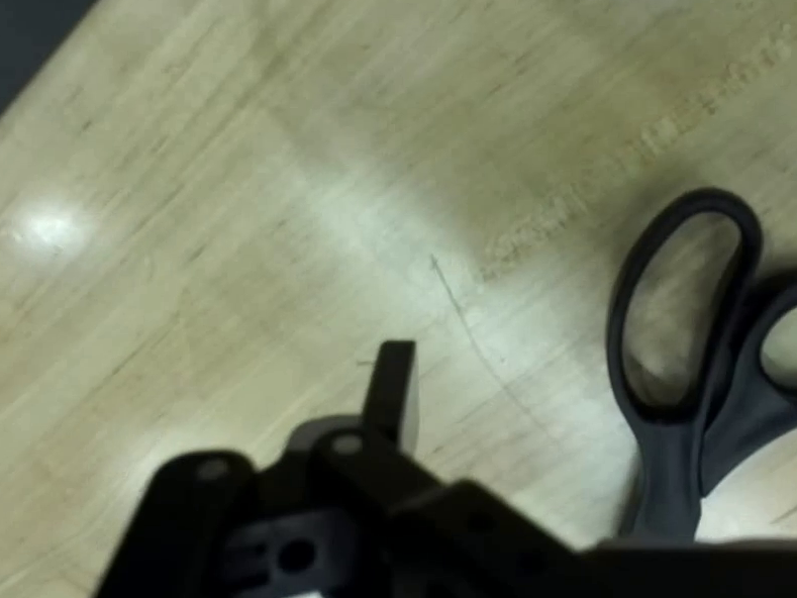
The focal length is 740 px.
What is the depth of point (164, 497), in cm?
9.9
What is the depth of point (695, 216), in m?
0.187
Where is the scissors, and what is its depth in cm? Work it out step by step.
Pixel: (672, 473)
Endpoints: (624, 262), (774, 439)
Size in pixels = √((774 − 624)² + (439 − 262)²) = 232 px
True size ≈ 6.3 cm
Distance = focal length × true size ÷ size in pixels = 740 × 6.3 ÷ 232 = 20.1 cm
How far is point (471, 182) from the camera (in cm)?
19.6
